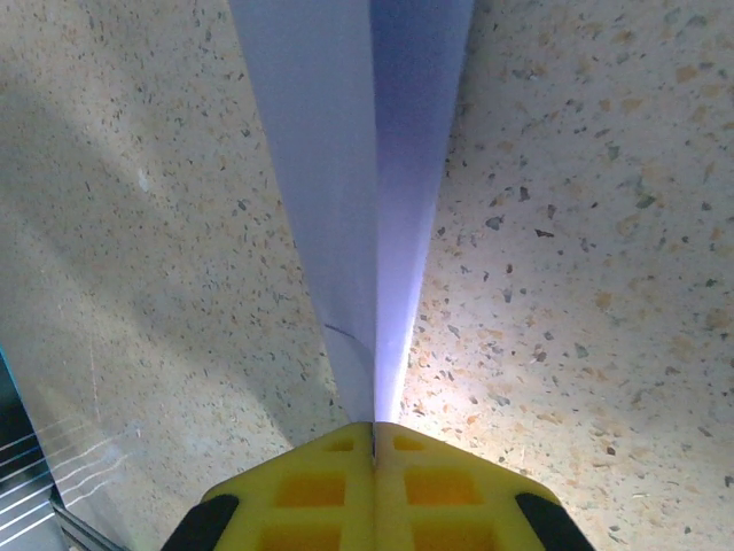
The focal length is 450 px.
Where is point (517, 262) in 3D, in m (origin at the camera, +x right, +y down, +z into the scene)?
(0.036, -0.004, 0.108)

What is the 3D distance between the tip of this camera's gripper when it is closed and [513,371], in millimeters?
45

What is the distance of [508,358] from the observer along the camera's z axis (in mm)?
117

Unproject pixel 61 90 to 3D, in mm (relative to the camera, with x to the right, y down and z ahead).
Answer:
(-161, -100, 233)

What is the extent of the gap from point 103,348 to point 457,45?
11.86 inches

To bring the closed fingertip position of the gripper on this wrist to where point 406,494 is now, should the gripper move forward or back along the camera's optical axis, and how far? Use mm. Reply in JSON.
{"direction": "back", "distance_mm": 27}

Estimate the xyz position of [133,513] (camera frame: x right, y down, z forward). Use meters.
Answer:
(-0.196, 0.195, 0.370)

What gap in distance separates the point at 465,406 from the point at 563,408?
28mm

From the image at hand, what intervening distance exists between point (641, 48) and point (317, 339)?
12.3 cm

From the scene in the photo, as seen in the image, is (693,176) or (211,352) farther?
(211,352)

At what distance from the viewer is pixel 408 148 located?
110 millimetres

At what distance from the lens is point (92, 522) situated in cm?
47.9

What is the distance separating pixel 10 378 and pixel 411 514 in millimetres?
699

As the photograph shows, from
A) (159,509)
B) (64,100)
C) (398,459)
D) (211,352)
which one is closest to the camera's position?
(398,459)

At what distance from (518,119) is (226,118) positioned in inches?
4.15

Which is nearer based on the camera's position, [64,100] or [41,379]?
[64,100]

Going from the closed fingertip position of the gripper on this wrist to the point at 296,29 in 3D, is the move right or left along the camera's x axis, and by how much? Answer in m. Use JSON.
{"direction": "left", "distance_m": 0.021}

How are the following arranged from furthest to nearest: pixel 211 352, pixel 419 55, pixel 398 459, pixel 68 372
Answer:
pixel 68 372 → pixel 211 352 → pixel 419 55 → pixel 398 459

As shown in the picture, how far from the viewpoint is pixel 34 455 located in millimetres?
592

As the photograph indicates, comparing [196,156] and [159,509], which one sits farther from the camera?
[159,509]

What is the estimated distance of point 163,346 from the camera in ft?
0.798

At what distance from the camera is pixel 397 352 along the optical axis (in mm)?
135

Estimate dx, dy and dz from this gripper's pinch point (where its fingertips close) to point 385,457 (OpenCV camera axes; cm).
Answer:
(0.1, -0.5, -1.9)

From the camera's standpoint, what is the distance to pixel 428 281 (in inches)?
4.94

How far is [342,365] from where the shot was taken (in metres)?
0.146

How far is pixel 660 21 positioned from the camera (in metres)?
0.079

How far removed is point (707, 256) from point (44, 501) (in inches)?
30.43
